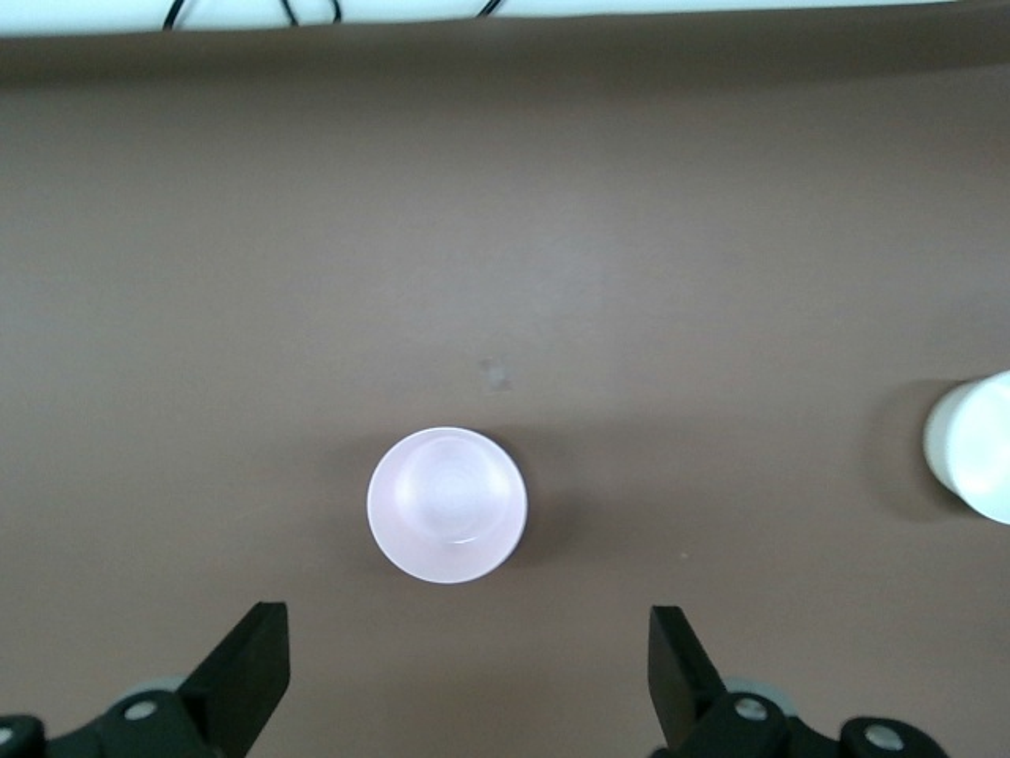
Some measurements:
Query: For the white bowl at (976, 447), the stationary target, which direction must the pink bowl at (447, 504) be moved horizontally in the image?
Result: right
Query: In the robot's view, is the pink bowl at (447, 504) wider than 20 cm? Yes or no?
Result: No.
